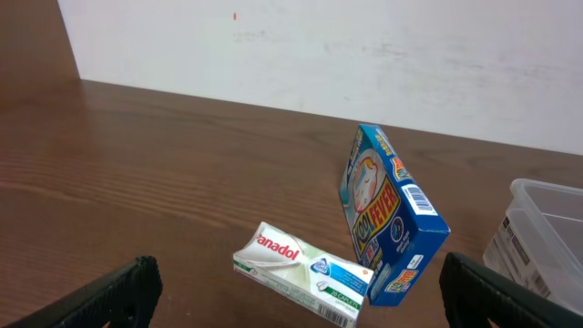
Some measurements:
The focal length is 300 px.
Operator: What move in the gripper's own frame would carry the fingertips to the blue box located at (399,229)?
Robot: Right by 8.5 centimetres; down by 7.8 centimetres; forward by 11.9 centimetres
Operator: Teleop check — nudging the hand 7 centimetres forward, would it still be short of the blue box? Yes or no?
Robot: Yes
